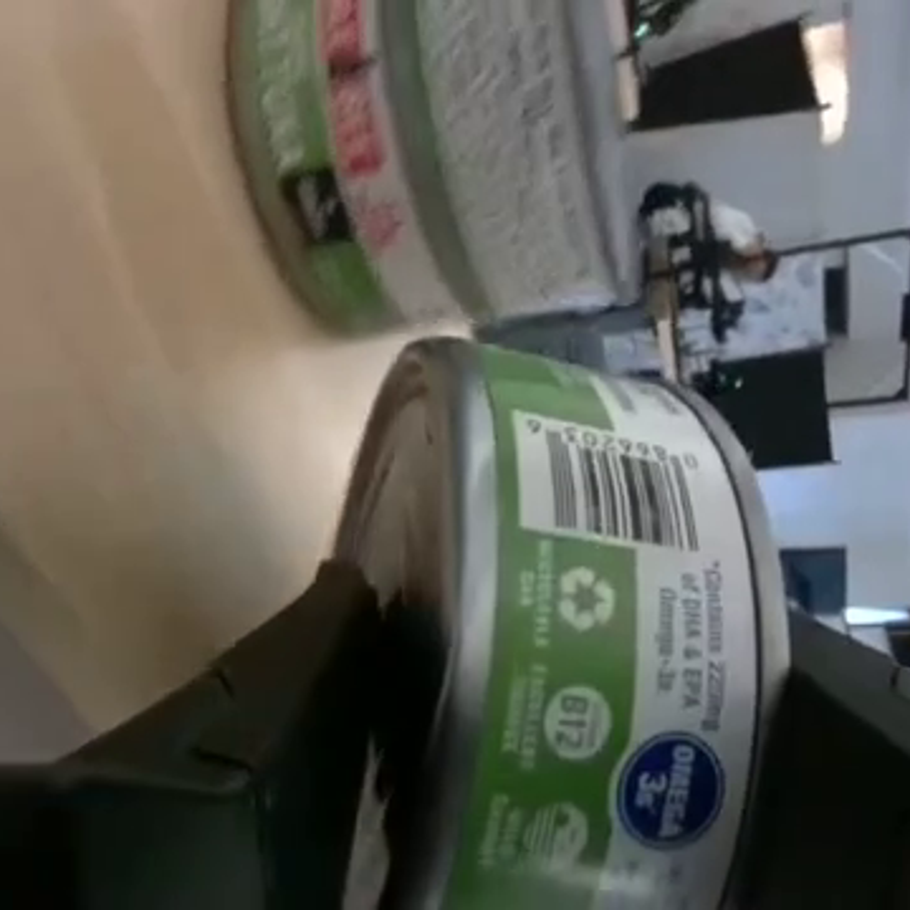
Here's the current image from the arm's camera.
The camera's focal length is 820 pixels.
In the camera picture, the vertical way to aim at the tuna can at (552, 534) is up.
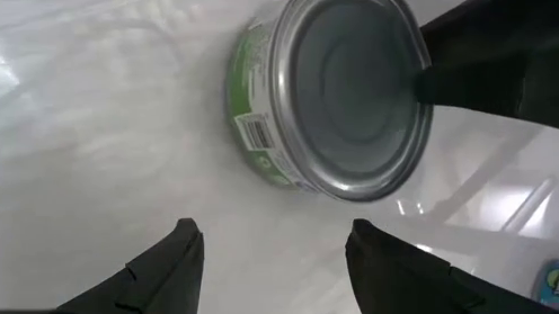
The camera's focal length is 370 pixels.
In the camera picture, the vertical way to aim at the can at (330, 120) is up.
